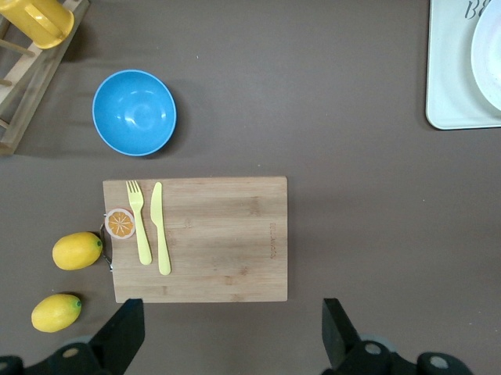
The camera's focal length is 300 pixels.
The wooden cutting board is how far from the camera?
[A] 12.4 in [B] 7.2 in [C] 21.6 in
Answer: C
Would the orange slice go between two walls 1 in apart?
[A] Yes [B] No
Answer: B
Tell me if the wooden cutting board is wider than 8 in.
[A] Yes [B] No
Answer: A
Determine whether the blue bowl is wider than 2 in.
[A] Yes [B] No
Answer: A
